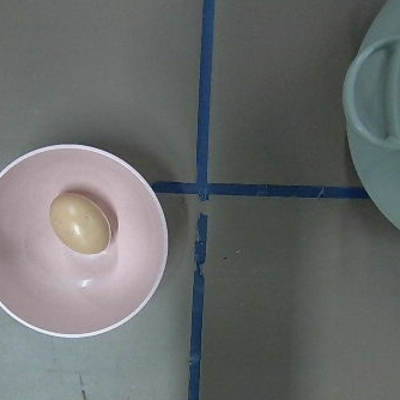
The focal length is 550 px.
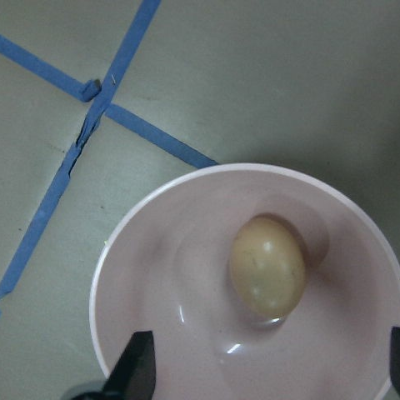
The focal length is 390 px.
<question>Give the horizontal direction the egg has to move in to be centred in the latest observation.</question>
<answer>Left.</answer>
